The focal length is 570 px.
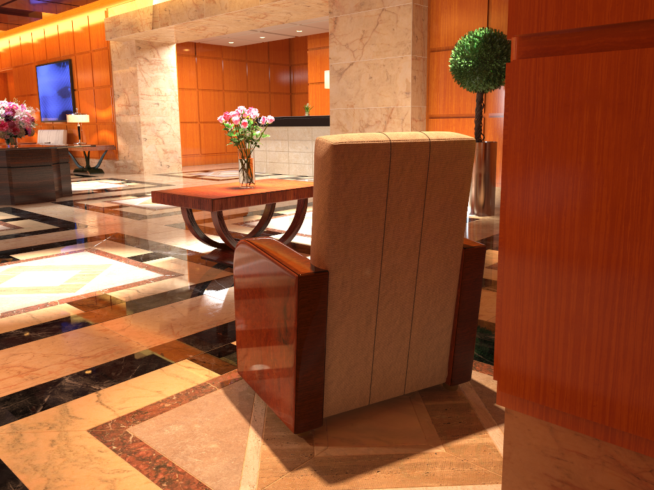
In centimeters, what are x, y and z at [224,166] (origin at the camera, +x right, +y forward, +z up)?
(-253, 1396, 139)

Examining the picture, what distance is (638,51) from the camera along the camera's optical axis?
1038mm

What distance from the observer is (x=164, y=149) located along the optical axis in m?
12.3

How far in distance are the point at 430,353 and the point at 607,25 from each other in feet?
4.09

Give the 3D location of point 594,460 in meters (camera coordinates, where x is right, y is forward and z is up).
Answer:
(0.58, 1.23, -0.52)

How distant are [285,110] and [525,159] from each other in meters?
15.5

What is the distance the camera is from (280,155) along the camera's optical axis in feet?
37.3

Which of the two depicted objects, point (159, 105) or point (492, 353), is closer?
point (492, 353)

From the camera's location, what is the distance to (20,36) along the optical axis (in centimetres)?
1518

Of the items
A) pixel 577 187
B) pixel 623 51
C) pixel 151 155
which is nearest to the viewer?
pixel 623 51

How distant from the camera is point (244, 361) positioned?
2.10 m

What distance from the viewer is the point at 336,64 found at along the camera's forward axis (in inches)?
297

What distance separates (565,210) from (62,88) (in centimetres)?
1475

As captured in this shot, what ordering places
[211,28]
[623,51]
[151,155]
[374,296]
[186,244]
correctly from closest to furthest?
[623,51] → [374,296] → [186,244] → [211,28] → [151,155]

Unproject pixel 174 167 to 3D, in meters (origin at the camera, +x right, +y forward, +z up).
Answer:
(-3.37, 12.47, 1.21)

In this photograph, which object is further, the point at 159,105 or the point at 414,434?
the point at 159,105

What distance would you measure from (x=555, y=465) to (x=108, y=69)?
12.8 metres

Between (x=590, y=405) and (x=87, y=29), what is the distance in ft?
45.0

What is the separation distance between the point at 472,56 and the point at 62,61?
1131cm

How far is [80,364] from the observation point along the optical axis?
2398 mm

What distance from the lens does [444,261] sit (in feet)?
6.21

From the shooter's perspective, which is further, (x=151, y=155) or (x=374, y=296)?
(x=151, y=155)

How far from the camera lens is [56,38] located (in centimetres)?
1376
